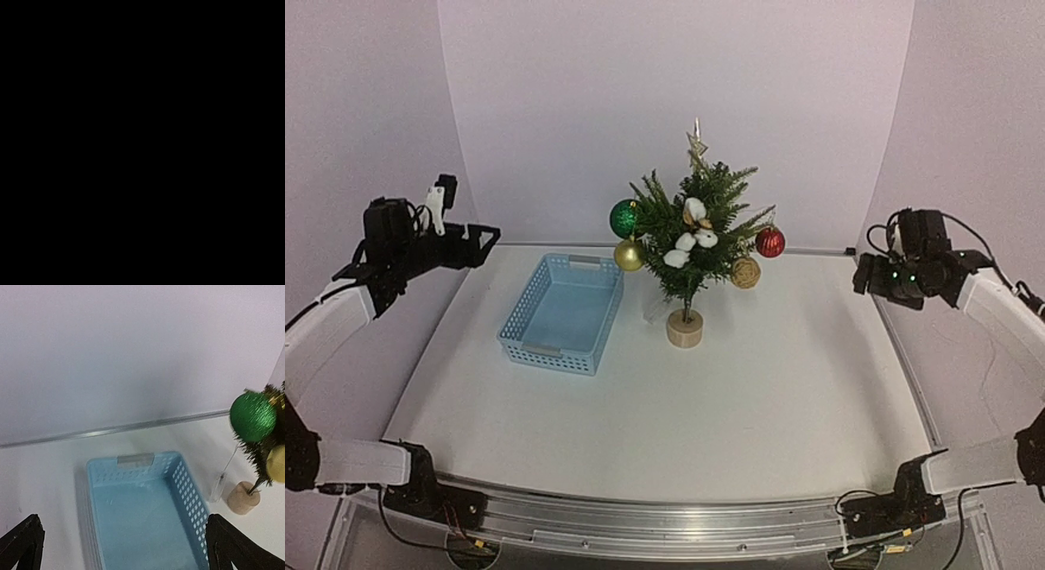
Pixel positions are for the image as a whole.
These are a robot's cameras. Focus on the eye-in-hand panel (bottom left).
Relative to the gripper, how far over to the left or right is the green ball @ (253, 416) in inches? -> Right by 7.2 inches
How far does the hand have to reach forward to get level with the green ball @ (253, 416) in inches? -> 6.6 inches
